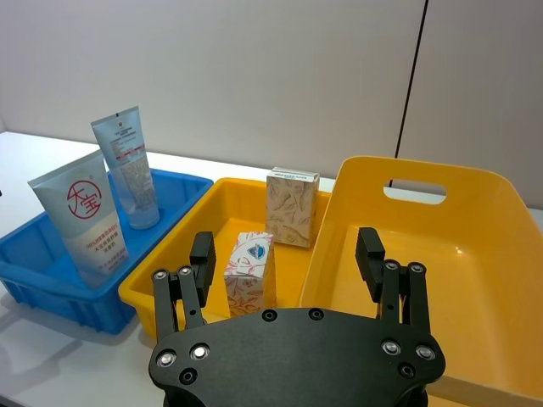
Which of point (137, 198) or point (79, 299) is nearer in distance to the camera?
point (79, 299)

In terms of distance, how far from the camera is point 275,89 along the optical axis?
50.8 cm

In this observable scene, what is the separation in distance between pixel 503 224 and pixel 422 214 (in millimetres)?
84

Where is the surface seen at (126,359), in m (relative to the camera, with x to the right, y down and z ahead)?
(-0.134, 0.143, 0.304)

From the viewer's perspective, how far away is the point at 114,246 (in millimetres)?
341

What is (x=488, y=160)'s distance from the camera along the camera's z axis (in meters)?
0.459

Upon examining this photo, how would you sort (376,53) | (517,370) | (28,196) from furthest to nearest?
(28,196), (376,53), (517,370)

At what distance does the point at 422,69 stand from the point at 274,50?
0.203m

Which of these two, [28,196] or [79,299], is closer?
[79,299]

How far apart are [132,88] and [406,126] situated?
470mm

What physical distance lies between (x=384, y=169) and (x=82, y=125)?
0.618m

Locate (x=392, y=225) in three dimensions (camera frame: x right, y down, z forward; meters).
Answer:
(0.149, 0.028, 0.415)

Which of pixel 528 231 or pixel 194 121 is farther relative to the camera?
pixel 194 121

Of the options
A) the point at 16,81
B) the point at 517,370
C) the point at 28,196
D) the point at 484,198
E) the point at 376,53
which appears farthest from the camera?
the point at 16,81

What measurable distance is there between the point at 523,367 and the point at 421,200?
276 mm

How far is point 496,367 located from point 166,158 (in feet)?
1.897

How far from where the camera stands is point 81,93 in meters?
0.643

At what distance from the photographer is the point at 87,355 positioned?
307 millimetres

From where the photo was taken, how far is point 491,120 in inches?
16.98

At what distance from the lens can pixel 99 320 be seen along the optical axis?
314mm

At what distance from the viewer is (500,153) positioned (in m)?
0.449

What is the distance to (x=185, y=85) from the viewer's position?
1.830 ft

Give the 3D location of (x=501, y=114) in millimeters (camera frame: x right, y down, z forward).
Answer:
(293, -114, 425)
